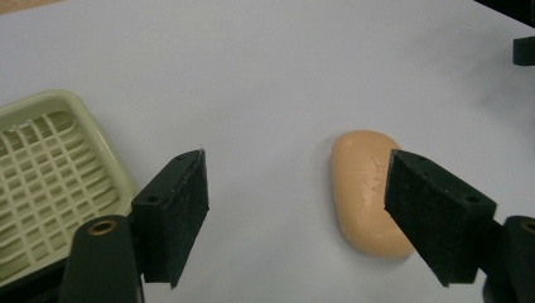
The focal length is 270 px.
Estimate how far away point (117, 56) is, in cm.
26.1
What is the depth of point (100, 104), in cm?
22.6
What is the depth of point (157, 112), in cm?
22.6
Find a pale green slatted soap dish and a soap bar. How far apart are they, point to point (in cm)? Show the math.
Pale green slatted soap dish: pixel (67, 184), depth ≈ 17.0 cm
Soap bar: pixel (372, 232), depth ≈ 16.2 cm
Difference across the image ≈ 19.0 cm
Depth difference = 17.0 - 16.2 = 0.8 cm
Total distance = sqrt(difference across the image^2 + depth difference^2) = sqrt(19.0^2 + 0.8^2) = 19.0 cm
